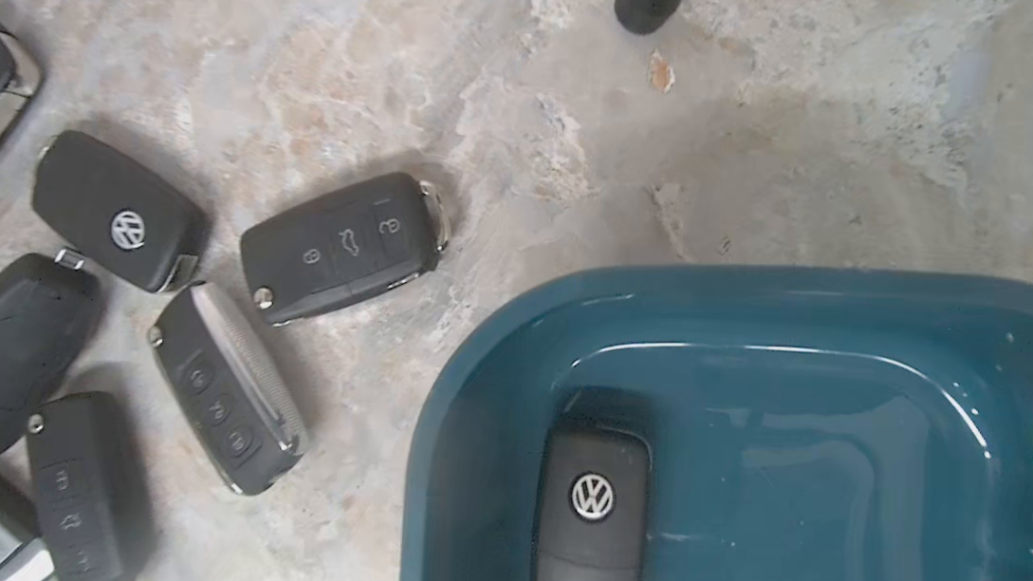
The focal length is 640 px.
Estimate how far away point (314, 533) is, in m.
0.23
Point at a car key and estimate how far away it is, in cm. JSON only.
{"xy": [592, 537], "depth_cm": 18.7}
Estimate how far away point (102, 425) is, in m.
0.23
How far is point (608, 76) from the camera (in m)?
0.21
